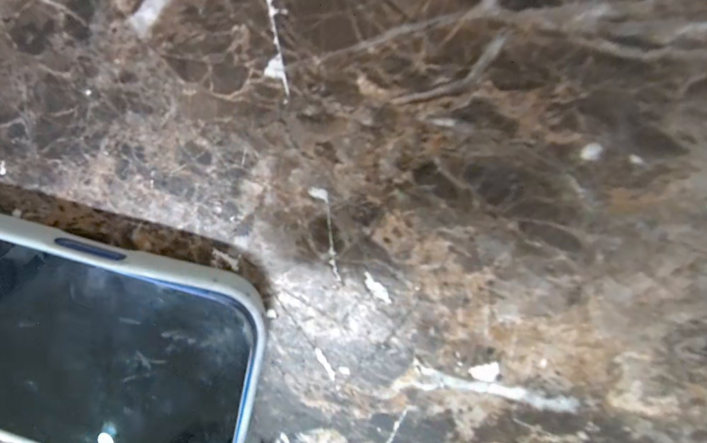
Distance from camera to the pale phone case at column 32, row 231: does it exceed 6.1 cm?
yes
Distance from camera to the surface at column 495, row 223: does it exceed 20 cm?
no
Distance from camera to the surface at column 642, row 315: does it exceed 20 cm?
no
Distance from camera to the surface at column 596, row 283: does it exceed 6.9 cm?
yes
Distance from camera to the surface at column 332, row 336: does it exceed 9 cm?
yes
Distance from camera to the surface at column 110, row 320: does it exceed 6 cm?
yes
